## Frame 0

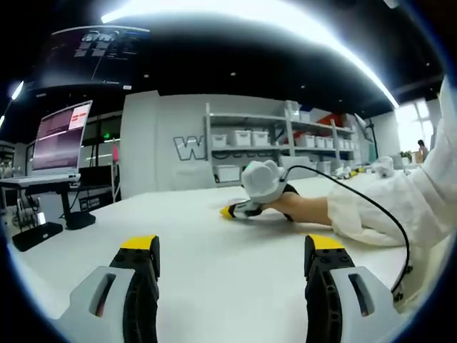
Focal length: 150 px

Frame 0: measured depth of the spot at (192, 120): 9 feet.
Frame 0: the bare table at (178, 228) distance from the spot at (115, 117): 13 feet.
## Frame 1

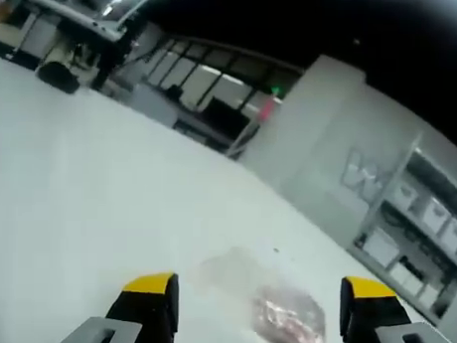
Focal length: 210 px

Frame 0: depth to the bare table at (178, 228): 1 foot.
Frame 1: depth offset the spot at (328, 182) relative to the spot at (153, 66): -8 feet.
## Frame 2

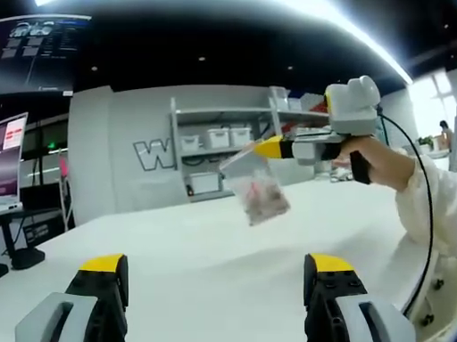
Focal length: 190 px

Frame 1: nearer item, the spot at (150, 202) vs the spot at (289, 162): The spot at (150, 202).
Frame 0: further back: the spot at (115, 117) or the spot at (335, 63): The spot at (115, 117).
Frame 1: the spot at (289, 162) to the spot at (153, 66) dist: 15 feet.
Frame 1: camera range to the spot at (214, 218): 1 foot.
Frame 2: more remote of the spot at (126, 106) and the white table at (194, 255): The spot at (126, 106).
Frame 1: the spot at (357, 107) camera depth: 7 feet.
